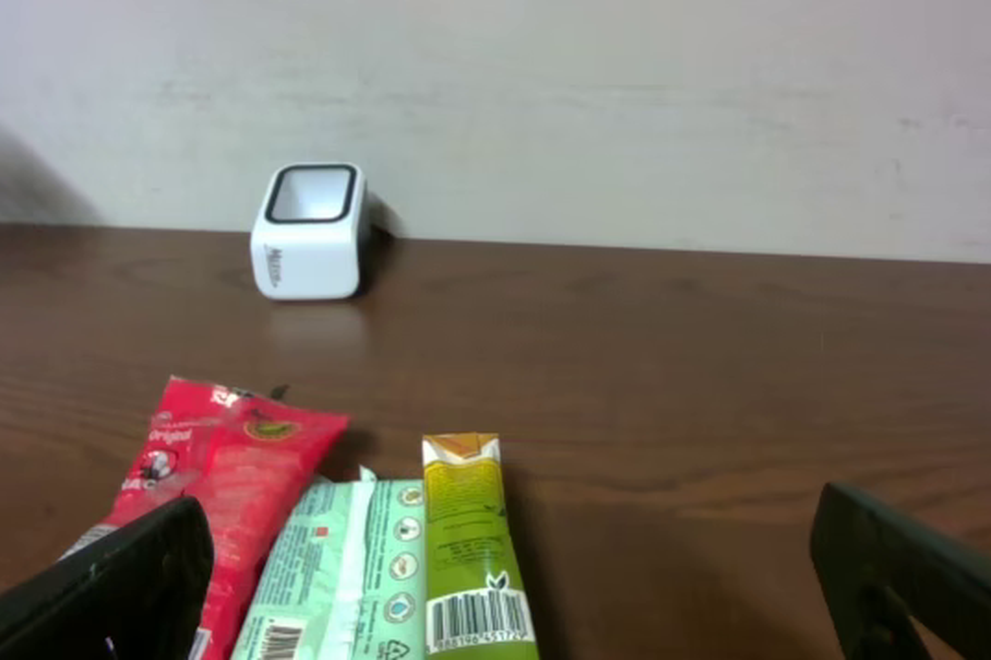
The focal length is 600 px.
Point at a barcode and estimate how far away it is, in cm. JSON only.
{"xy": [475, 616], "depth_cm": 20.0}
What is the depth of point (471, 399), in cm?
39.7
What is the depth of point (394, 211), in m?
0.620
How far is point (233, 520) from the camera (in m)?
0.272
